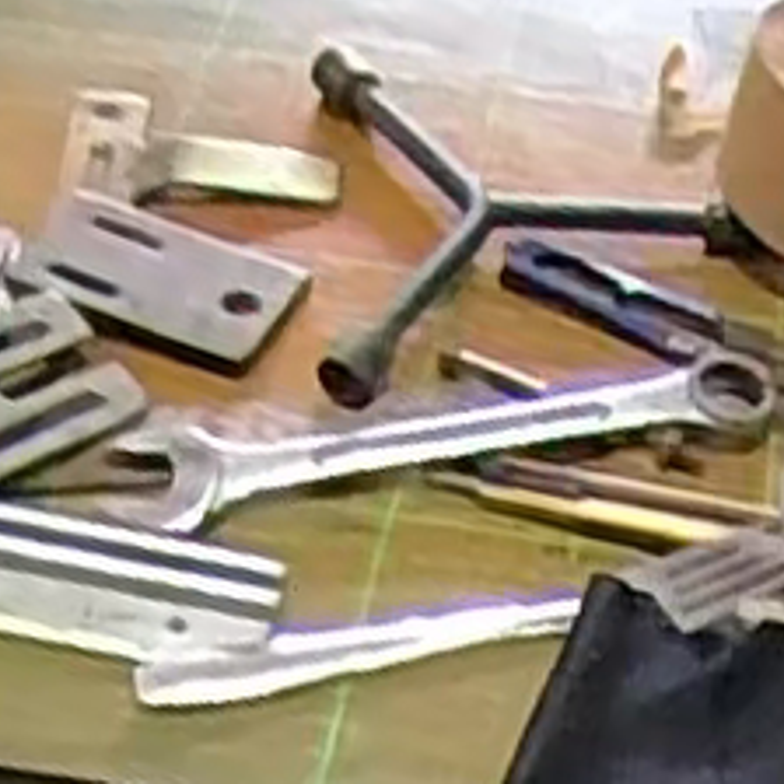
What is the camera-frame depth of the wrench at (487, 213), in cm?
68.7
